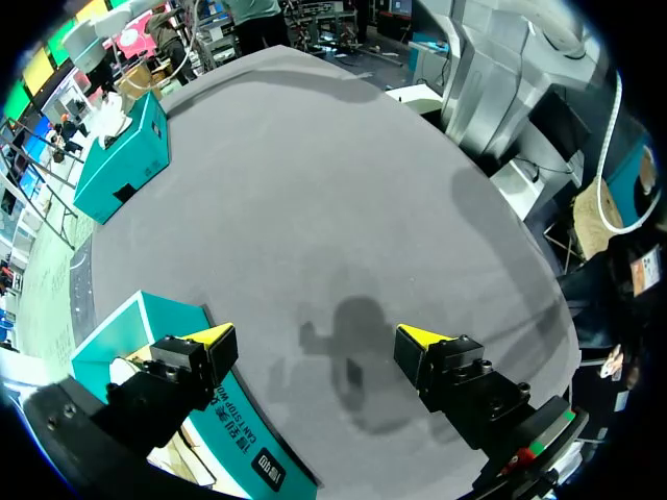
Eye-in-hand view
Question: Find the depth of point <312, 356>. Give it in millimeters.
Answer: Approx. 283 millimeters

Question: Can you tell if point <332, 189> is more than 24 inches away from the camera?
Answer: No

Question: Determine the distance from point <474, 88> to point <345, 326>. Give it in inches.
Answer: Approx. 30.7 inches

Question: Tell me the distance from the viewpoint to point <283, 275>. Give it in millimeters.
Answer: Approx. 327 millimeters

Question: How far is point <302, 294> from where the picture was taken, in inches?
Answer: Approx. 12.4 inches

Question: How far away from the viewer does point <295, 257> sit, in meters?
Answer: Approx. 0.336 meters

